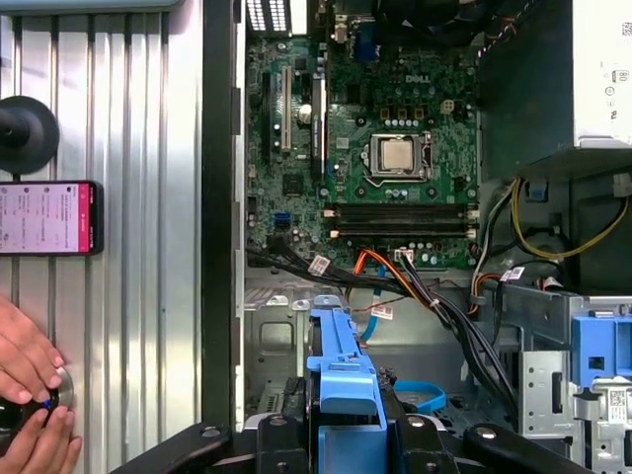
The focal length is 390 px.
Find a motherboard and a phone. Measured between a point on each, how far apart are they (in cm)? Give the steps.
Motherboard: pixel (362, 143), depth ≈ 41.2 cm
Phone: pixel (49, 217), depth ≈ 40.8 cm
Gap in the image plane ≈ 33.9 cm
Depth gap = 41.2 - 40.8 = 0.4 cm
Distance = √(gap in the image plane² + depth gap²) = √(33.9² + 0.4²) = 33.9 cm
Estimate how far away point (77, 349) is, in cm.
42.1
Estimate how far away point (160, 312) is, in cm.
42.3
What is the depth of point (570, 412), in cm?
26.9
